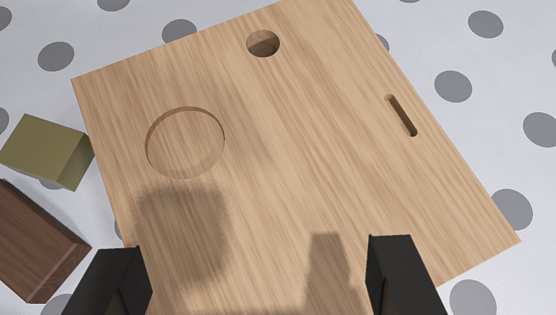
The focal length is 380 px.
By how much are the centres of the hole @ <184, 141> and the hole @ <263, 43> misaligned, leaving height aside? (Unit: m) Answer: 0.07
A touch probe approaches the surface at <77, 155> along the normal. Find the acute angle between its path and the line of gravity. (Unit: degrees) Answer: 90
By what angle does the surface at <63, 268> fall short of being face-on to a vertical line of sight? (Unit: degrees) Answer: 90
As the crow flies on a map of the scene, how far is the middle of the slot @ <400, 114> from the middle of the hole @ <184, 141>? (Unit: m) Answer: 0.10
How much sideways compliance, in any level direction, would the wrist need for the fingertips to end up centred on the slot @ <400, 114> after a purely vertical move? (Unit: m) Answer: 0.10
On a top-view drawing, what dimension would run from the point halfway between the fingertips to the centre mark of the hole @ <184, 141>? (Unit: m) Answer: 0.07
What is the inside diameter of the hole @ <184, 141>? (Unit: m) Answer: 0.04
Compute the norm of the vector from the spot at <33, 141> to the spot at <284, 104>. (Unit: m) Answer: 0.14
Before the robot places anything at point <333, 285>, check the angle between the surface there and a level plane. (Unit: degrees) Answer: 0
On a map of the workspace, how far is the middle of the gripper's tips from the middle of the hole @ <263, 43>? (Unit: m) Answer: 0.12
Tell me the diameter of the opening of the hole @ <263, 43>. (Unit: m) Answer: 0.02
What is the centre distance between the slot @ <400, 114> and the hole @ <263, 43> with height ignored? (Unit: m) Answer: 0.08
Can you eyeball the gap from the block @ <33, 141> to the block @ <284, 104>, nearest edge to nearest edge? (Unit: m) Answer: 0.01
